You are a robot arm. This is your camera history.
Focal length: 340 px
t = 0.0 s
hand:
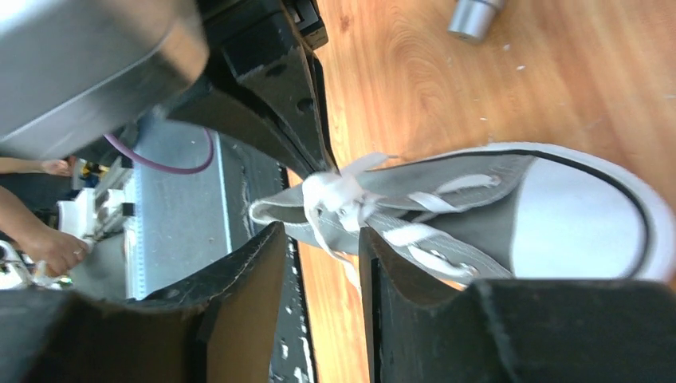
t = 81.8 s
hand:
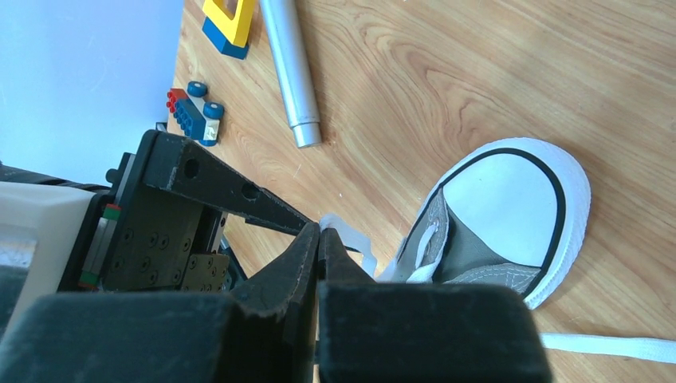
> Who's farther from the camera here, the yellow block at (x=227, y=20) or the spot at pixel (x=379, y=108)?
the yellow block at (x=227, y=20)
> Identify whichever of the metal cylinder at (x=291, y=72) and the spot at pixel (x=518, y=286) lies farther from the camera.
the metal cylinder at (x=291, y=72)
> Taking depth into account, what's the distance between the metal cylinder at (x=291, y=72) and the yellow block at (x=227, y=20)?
approximately 141 mm
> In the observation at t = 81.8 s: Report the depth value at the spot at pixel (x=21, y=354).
approximately 31 mm
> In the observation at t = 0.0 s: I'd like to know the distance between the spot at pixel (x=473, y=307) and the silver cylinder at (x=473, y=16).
approximately 232 mm
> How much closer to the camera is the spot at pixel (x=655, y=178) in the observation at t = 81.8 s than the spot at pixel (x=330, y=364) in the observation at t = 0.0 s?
149 mm
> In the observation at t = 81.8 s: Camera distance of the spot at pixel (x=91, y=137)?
approximately 664 mm
